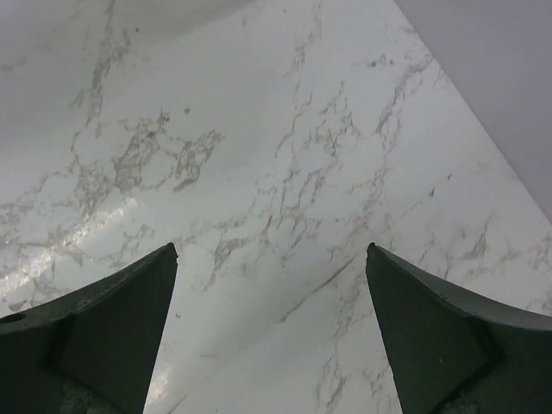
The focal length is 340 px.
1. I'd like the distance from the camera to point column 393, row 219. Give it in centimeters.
About 30.2 cm.
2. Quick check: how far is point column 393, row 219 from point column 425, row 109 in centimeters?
My estimate is 11.2 cm.
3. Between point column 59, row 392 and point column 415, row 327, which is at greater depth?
I think point column 415, row 327.
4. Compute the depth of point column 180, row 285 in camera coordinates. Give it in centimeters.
I'd say 26.3 cm.
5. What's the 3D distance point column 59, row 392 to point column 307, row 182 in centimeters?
It comes to 24.1 cm.
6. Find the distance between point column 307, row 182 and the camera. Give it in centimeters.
The camera is 29.1 cm from point column 307, row 182.
